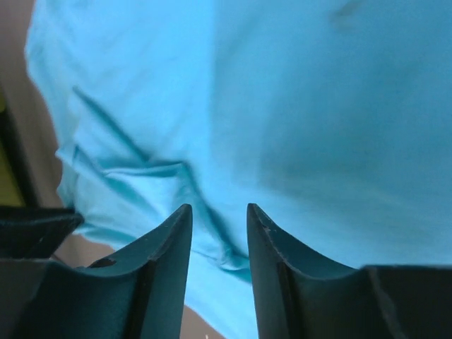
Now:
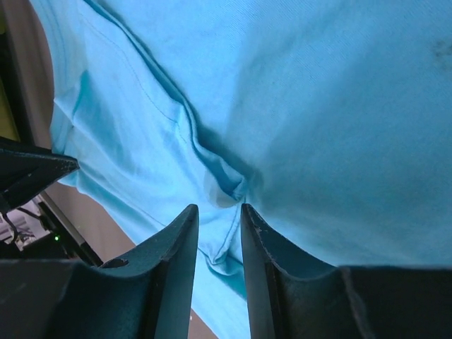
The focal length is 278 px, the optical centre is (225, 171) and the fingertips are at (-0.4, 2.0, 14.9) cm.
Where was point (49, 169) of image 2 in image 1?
[57, 229]
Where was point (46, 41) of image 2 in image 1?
[44, 100]
